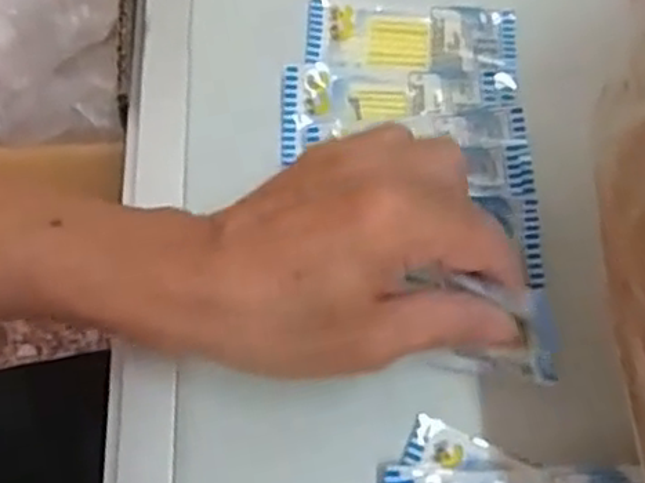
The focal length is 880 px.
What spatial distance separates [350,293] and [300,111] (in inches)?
5.82

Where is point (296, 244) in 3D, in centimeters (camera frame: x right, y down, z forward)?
(-1.0, 0.0, 31.1)

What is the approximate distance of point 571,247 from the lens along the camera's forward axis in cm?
44.5

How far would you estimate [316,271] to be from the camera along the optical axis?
310 millimetres

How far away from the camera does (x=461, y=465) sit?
379 mm

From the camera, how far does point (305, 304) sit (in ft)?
1.02

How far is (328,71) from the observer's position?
17.06 inches

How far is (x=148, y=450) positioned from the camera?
41.3cm

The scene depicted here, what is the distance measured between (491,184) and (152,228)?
0.16 metres

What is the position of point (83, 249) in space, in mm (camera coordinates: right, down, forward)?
(-87, 2, 321)

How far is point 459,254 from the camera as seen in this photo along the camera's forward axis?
0.32m

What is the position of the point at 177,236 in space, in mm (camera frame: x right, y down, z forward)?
(-54, -3, 329)

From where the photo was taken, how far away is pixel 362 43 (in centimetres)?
44.0

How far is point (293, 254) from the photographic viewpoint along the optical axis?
311 mm

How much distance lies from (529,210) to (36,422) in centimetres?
49.1
